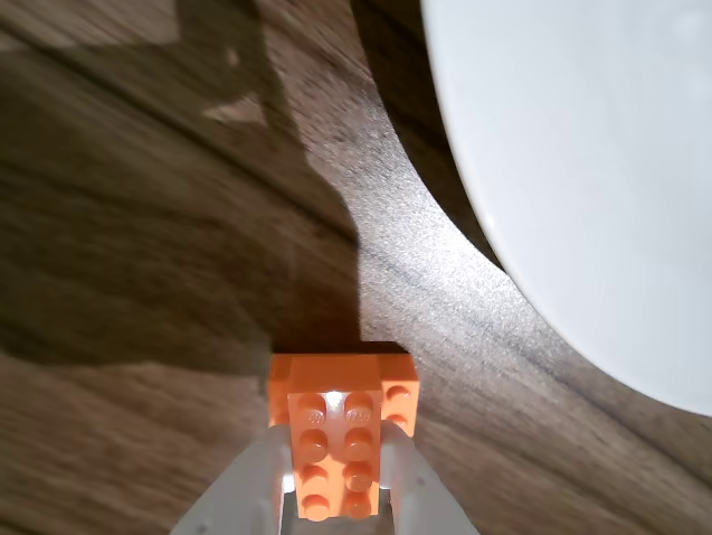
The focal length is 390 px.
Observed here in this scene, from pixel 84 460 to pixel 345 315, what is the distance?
0.260 ft

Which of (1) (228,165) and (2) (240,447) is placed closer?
(1) (228,165)

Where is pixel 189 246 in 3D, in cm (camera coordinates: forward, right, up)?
(7.4, -3.3, 0.4)

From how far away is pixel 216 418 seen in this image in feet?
0.299

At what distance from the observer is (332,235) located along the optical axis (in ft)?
0.253

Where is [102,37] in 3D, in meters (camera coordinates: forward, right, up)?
(0.060, -0.040, 0.036)

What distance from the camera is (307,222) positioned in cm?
7.5

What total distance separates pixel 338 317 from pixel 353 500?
40 millimetres

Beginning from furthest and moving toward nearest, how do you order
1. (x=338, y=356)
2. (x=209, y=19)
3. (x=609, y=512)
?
(x=609, y=512), (x=338, y=356), (x=209, y=19)

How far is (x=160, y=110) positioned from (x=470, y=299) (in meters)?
0.070

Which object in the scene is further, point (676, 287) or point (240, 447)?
point (240, 447)

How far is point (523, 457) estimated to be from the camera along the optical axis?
0.352 feet

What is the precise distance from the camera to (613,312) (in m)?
0.067

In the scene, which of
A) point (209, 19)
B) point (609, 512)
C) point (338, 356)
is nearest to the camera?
point (209, 19)

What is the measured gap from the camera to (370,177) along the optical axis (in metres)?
0.074

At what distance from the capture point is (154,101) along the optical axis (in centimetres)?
6.5

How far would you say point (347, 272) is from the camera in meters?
0.080

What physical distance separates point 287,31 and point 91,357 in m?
0.077

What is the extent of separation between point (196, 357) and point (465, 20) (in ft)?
0.255

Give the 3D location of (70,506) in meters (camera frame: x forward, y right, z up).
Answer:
(0.099, -0.080, -0.067)

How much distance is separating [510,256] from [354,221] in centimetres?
3.0

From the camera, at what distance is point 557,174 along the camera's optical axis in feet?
0.199
